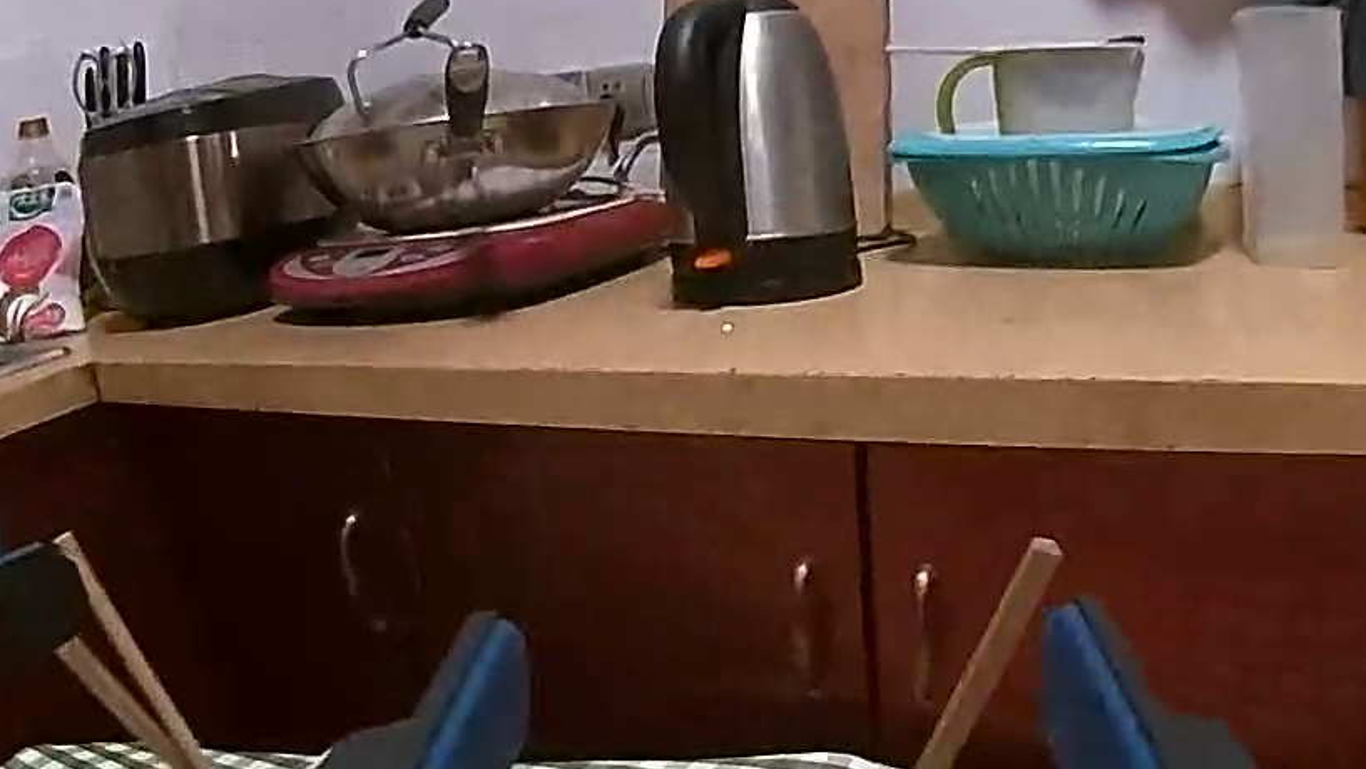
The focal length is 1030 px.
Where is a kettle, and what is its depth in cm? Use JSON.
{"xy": [751, 122], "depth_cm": 70.4}
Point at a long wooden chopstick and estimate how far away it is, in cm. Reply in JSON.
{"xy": [1039, 560], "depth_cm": 20.7}
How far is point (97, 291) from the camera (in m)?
1.006
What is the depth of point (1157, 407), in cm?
48.6
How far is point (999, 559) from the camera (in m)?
0.555
